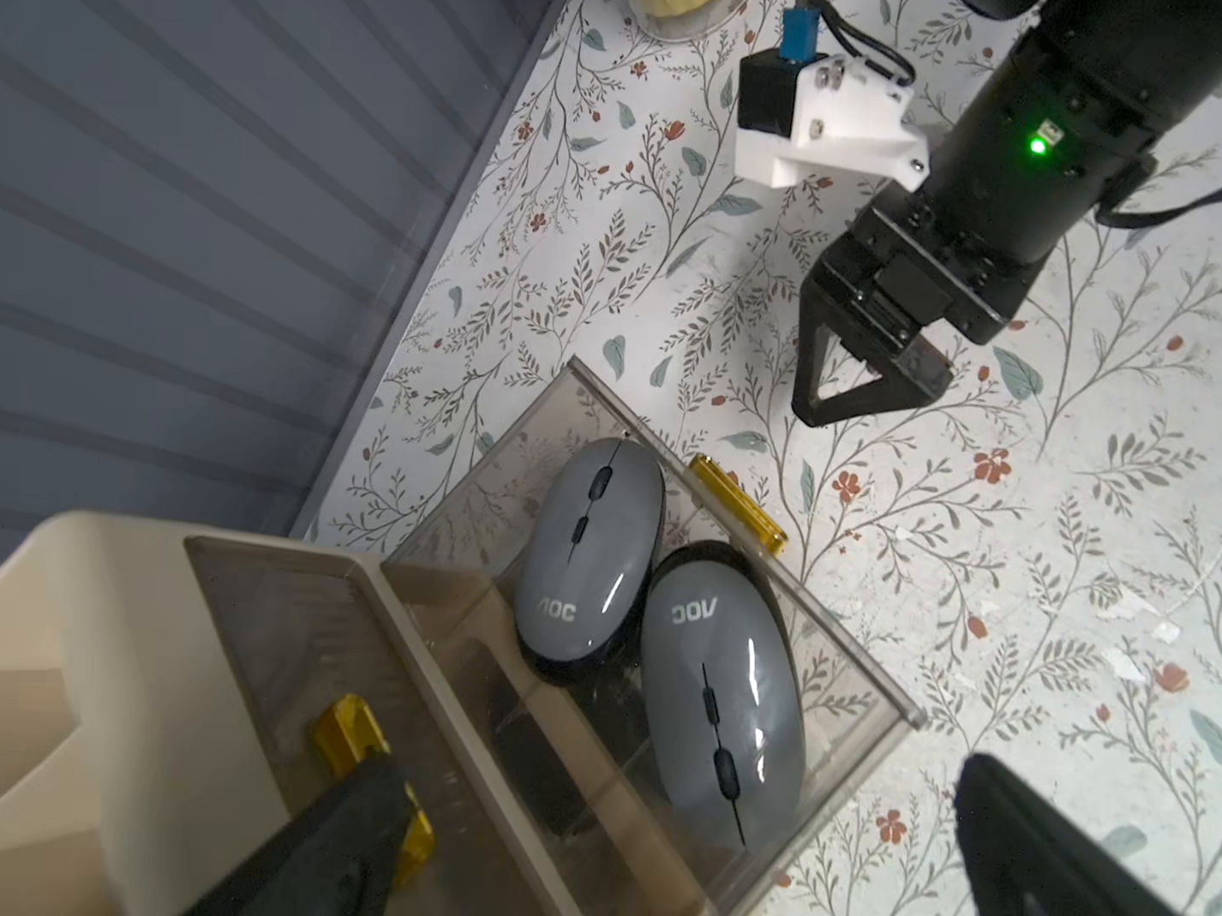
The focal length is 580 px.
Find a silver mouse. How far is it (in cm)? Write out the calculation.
Position in the image: (719, 676)
Edges: (646, 708), (796, 685)
Apparent size = √((796 − 646)² + (708 − 685)²) = 152 px
True size ≈ 5.9 cm
Distance from the camera = focal length × true size / apparent size = 580 × 5.9 / 152 = 22.5 cm
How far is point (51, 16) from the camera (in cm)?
30.7
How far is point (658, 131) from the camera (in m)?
0.45
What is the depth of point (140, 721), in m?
0.13
